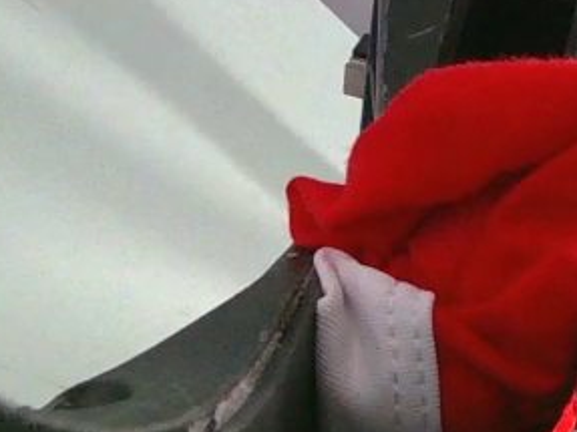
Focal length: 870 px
<question>Which is further into the scene, the point at (109, 187) or the point at (214, 362)? Use a full sentence.</question>
<answer>Of the pair the point at (109, 187) and the point at (214, 362), the one farther out is the point at (109, 187).</answer>
<question>what is distance between the point at (376, 151) and the point at (328, 336)
Use a full sentence.</question>
<answer>The real-world distance between the point at (376, 151) and the point at (328, 336) is approximately 1 inch.</answer>
<question>depth from camera for the point at (105, 224)
Use a full sentence.</question>
<answer>The point at (105, 224) sits 19 inches from the camera.</answer>
<question>How far back from the lens is the point at (23, 326)? Use a full sentence.</question>
<answer>The z-distance from the camera to the point at (23, 326) is 16 inches.</answer>
<question>Distance of the point at (531, 382) from the lens? Use a full sentence.</question>
<answer>The point at (531, 382) appears at a camera distance of 4 inches.</answer>
<question>Please tell me the depth of the point at (376, 151) as seen from the camera. Use a full sentence.</question>
<answer>From the look of it, the point at (376, 151) is 4 inches from the camera.</answer>
